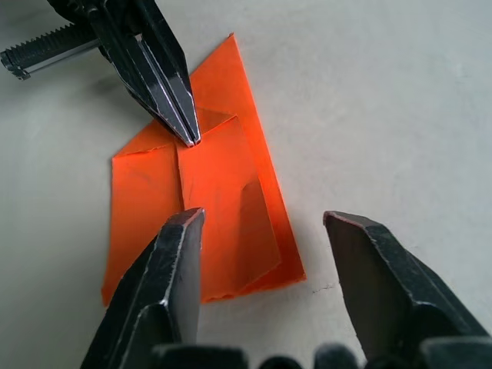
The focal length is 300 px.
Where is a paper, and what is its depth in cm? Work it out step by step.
Position in the image: (224, 176)
Endpoints: (111, 203), (269, 157)
Span in the image = sqrt((269 - 111)^2 + (203 - 157)^2) = 165 px
Real span ≈ 7.4 cm
Distance from the camera = focal length * real span / span in the image = 300 * 7.4 / 165 = 13.5 cm
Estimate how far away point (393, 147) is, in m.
0.130
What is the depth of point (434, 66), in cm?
14.9
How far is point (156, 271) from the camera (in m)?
0.063
